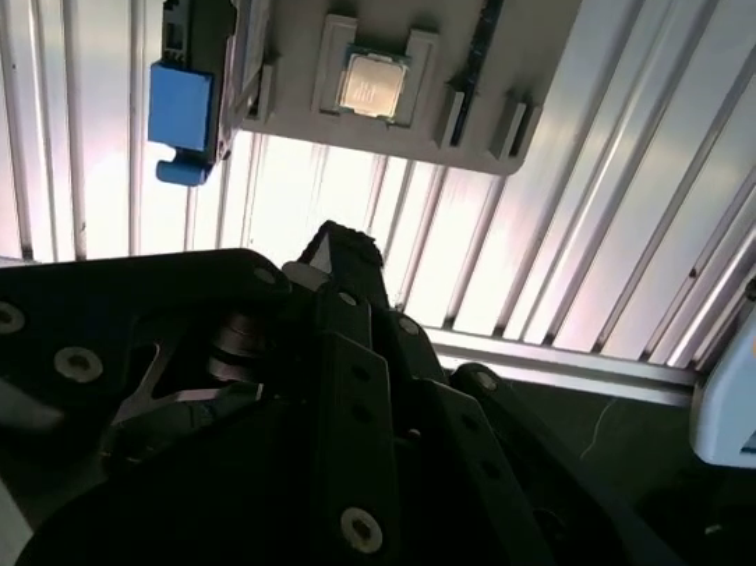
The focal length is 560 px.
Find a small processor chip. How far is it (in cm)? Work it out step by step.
Location: (373, 77)
Opposite edges: (364, 115), (379, 54)
Size in pixels = √((379 - 364)² + (115 - 54)²) = 63 px
Real size ≈ 3.4 cm
Depth = focal length × real size / size in pixels = 560 × 3.4 / 63 = 30.2 cm
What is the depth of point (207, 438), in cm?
7.6
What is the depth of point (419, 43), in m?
0.31
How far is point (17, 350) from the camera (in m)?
0.07
